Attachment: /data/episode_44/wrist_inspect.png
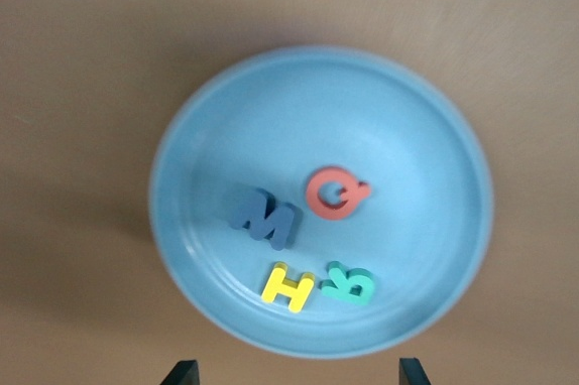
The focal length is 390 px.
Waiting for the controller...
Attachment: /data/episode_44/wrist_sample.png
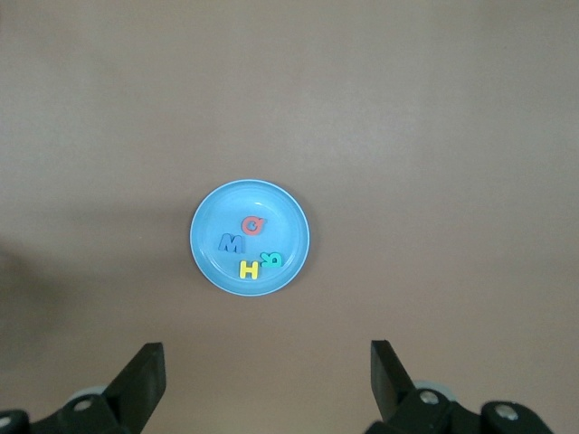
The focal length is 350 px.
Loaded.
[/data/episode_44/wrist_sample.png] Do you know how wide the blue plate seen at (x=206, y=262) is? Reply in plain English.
Around 198 mm across.

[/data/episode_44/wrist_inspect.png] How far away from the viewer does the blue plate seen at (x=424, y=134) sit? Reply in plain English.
216 mm or so.

